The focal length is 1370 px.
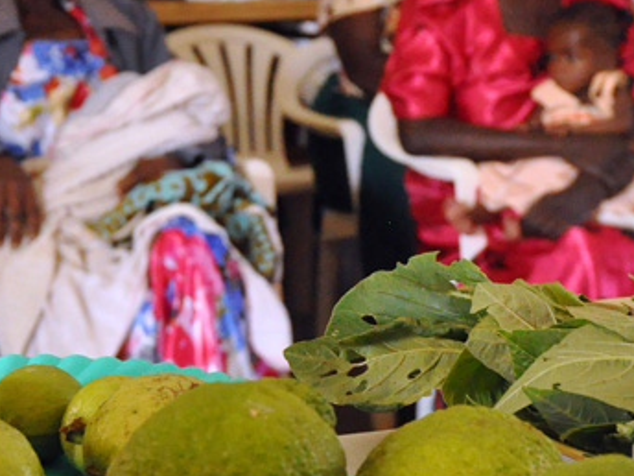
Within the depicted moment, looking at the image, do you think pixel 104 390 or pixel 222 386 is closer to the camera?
pixel 222 386

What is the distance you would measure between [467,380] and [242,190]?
6.15 ft

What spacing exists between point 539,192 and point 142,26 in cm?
93

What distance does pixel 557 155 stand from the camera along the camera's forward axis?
2740 millimetres

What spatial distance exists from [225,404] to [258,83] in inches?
131

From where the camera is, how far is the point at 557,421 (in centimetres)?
80

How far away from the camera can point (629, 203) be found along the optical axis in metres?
2.74

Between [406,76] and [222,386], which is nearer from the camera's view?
[222,386]

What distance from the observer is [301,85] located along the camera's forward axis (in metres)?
3.67

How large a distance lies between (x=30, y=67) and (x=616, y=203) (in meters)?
1.22

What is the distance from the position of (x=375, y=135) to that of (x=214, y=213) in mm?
425

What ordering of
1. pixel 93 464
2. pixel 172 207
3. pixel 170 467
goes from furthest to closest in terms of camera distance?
pixel 172 207 → pixel 93 464 → pixel 170 467

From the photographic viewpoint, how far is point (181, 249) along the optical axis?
2.52m

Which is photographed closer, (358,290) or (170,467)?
(170,467)

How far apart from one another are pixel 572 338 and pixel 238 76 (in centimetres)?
317

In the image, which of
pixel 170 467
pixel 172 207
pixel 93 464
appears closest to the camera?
pixel 170 467

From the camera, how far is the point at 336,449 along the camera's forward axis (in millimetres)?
621

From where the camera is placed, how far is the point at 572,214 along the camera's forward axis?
2.69m

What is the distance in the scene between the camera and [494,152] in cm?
275

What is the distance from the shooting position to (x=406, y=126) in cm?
279

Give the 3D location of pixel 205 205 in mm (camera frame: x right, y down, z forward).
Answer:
(-213, -62, 2634)

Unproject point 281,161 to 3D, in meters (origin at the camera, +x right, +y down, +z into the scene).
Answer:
(-0.10, -0.21, 3.81)

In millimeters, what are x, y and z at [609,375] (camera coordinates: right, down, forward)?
(160, 75, 749)
